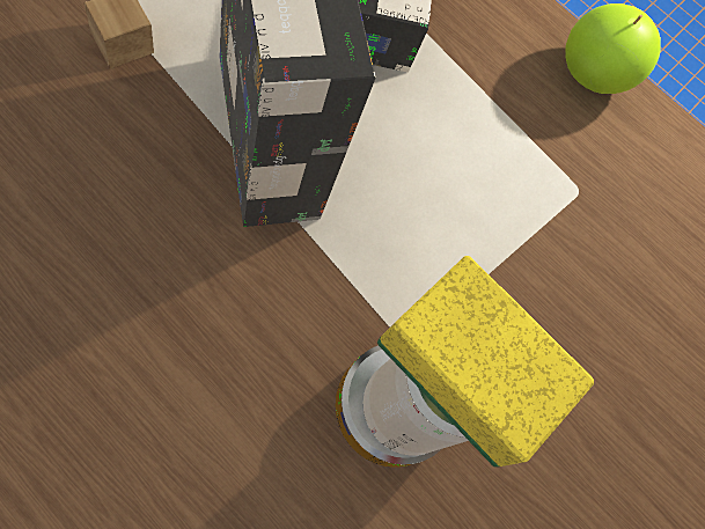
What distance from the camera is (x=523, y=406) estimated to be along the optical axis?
0.357m

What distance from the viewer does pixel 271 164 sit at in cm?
47.2

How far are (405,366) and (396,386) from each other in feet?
0.121

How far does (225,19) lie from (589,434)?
422 mm

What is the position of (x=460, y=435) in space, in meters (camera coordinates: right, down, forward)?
(0.057, 0.091, 0.390)

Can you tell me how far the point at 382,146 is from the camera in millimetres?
617

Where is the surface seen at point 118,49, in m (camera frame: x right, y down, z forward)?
(-0.191, -0.176, 0.574)

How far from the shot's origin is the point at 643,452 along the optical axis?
0.572 m

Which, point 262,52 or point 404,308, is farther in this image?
point 404,308

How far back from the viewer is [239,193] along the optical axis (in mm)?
573

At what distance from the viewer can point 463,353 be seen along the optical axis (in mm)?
360

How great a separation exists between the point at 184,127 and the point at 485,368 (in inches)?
13.67

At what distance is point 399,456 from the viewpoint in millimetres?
499

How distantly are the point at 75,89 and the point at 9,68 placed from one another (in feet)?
0.185

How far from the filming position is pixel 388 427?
456 millimetres

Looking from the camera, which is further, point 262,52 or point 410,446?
point 410,446
